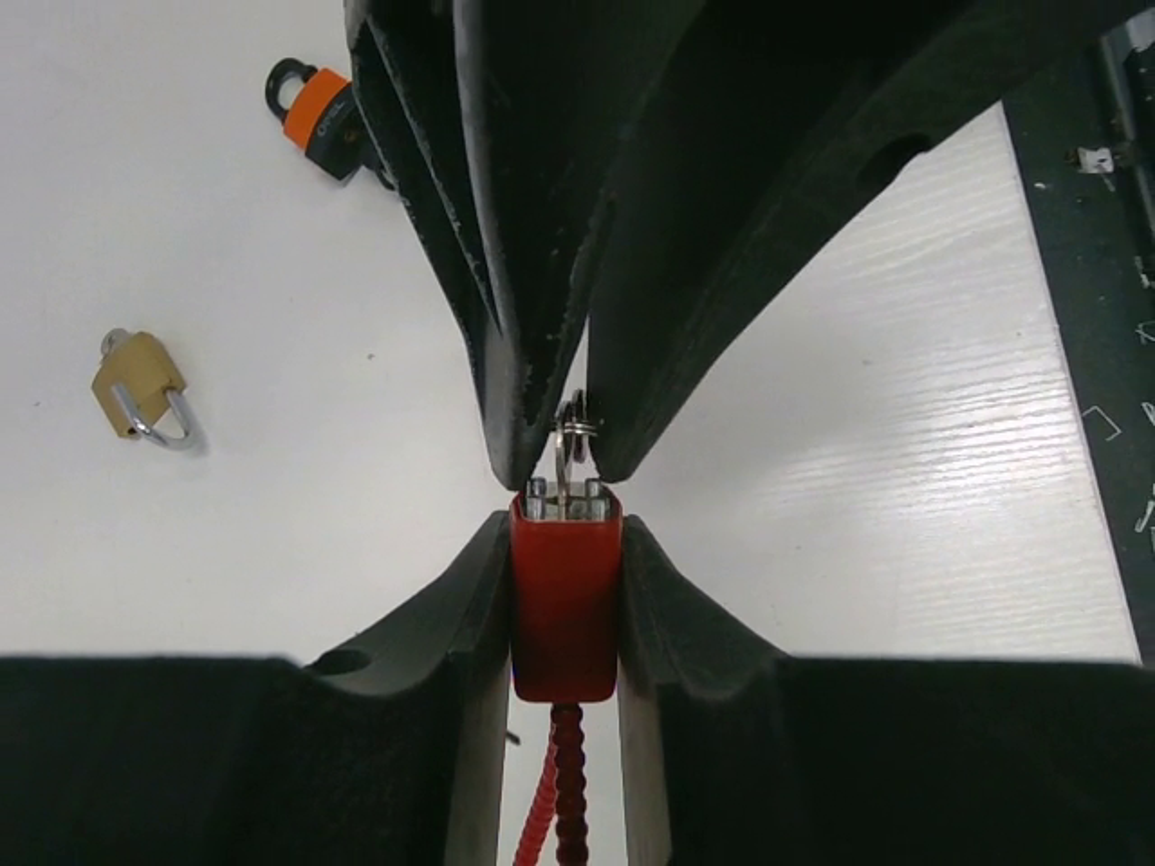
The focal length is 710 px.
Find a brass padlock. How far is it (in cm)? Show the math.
Position in the image: (138, 383)
Opposite edges: (105, 414), (179, 372)
Size in the image = √((179 - 105)² + (414 - 372)²) = 85 px
Real size ≈ 4.9 cm
Depth = focal length · real size / size in the image = 710 · 4.9 / 85 = 40.9 cm
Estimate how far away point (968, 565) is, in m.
0.259
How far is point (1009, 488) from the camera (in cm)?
25.7
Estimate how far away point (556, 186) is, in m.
0.073
